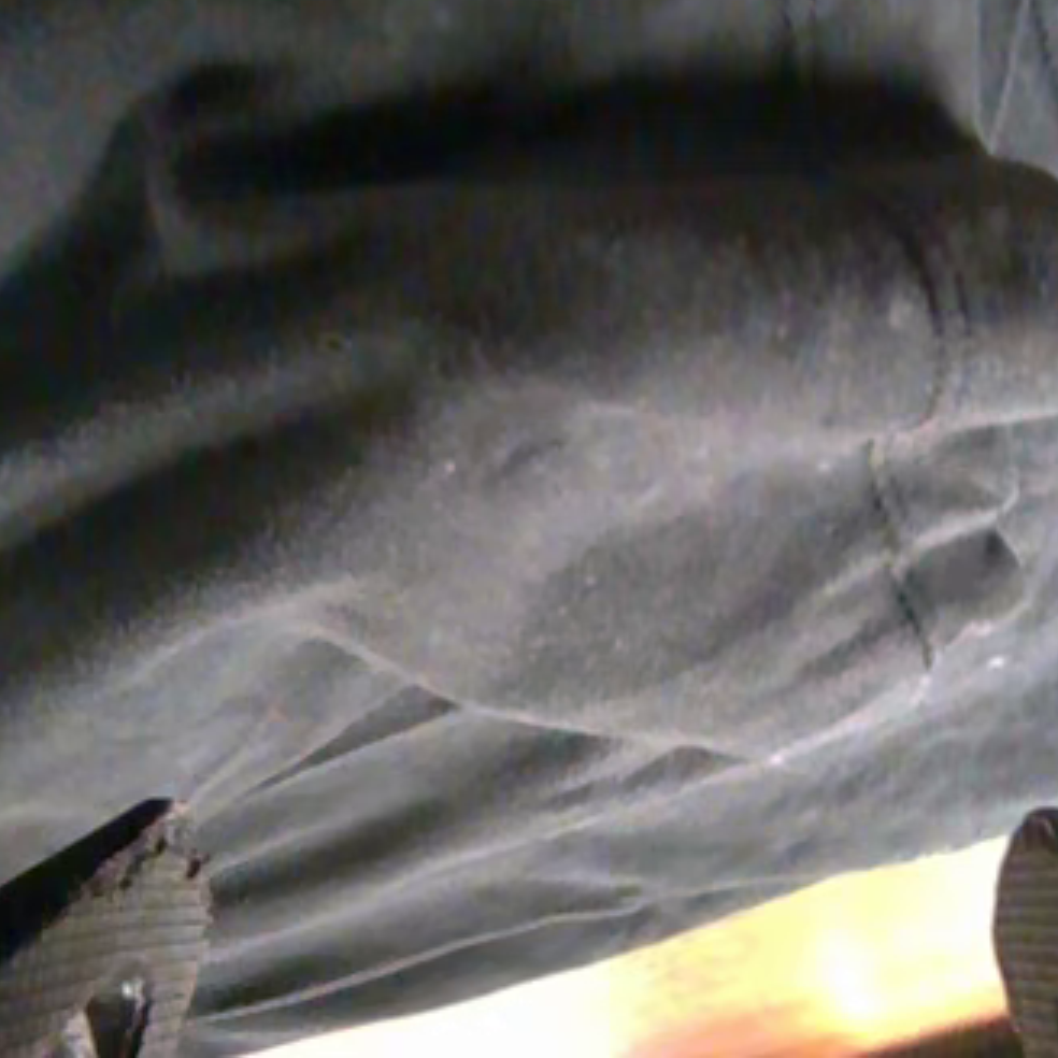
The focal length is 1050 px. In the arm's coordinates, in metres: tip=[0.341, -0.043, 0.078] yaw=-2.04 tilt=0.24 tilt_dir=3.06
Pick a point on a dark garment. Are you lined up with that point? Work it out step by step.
Dark garment: at (420, 411)
Spot straight below the gripper: (561, 470)
Offset right in the picture ≈ -0.017 m
Offset up in the picture ≈ 0.012 m
Picture right, in the arm's axes = (cos(yaw), sin(yaw)) = (cos(-2.04), sin(-2.04)) = (-0.452, -0.892)
Picture up, in the arm's axes = (-sin(yaw), cos(yaw)) = (0.892, -0.452)
Move = offset right × picture right + offset up × picture up = -0.017 × (-0.452, -0.892) + 0.012 × (0.892, -0.452) = (0.018, 0.010) m
New position = tip + move = (0.341, -0.043) + (0.018, 0.010) = (0.359, -0.033) m
Length of the move = √(0.018² + 0.010²) = 0.021 m
Lined up (within 0.02 m)? 0.021 ≥ 0.02, so no
